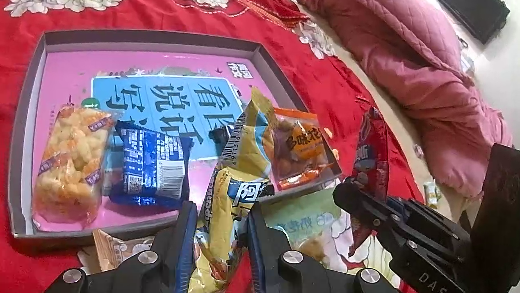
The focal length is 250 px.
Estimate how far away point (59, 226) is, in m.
0.147
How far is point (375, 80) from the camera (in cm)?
58.9
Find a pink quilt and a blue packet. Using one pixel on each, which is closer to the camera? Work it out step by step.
Pink quilt: pixel (400, 39), depth ≈ 54.9 cm
Blue packet: pixel (156, 157), depth ≈ 19.0 cm
Depths: 19.0 < 54.9
Closer to the camera: blue packet
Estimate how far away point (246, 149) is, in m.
0.122
